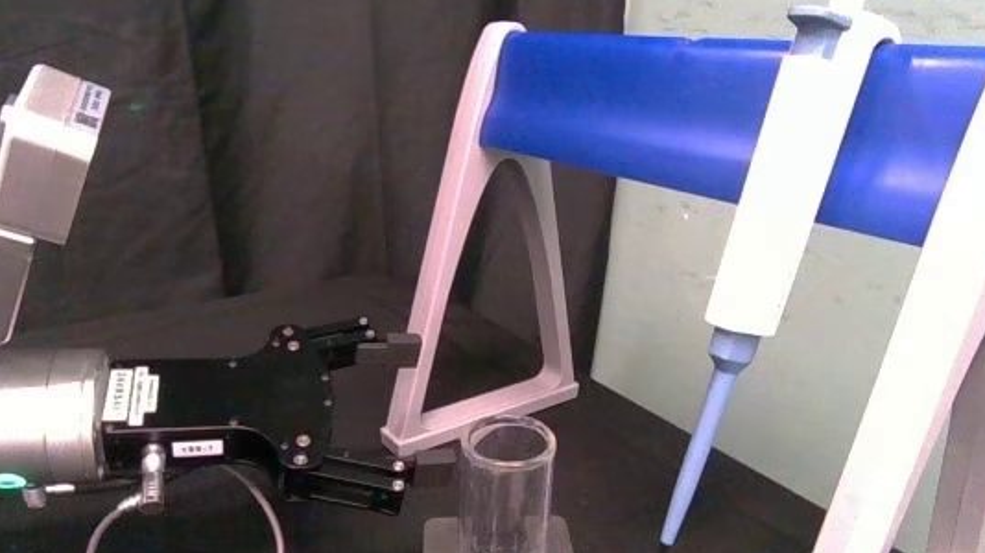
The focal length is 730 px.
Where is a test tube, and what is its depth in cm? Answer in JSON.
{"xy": [517, 548], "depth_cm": 13.7}
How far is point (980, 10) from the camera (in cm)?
57.3
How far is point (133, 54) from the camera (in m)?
0.64
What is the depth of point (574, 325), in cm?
103.0
